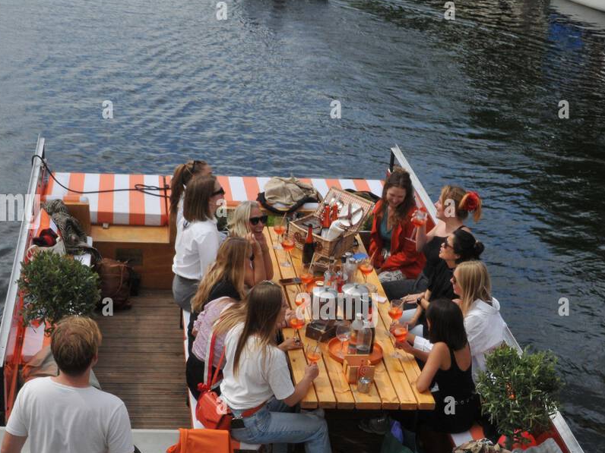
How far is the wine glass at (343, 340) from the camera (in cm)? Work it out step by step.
Endpoints: (347, 321), (342, 356)
Physical span ≈ 27.5 cm
Span in pixels = √((347 - 342)² + (356 - 321)²) = 35 px
Focal length ≈ 940 px
Depth = focal length × physical span / span in pixels = 940 × 27.5 / 35 = 738.6 cm
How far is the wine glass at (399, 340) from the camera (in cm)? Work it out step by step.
Endpoints: (392, 322), (408, 354)
Physical span ≈ 28.5 cm
Span in pixels = √((408 - 392)² + (354 - 322)²) = 36 px
Depth = focal length × physical span / span in pixels = 940 × 28.5 / 36 = 744.2 cm
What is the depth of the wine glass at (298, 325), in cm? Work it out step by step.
Endpoints: (299, 311), (292, 336)
Physical span ≈ 21.1 cm
Span in pixels = √((299 - 292)² + (336 - 311)²) = 26 px
Depth = focal length × physical span / span in pixels = 940 × 21.1 / 26 = 762.8 cm
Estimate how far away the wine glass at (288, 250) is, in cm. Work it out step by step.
Endpoints: (288, 235), (285, 265)
Physical span ≈ 29.9 cm
Span in pixels = √((288 - 285)² + (265 - 235)²) = 30 px
Depth = focal length × physical span / span in pixels = 940 × 29.9 / 30 = 936.9 cm
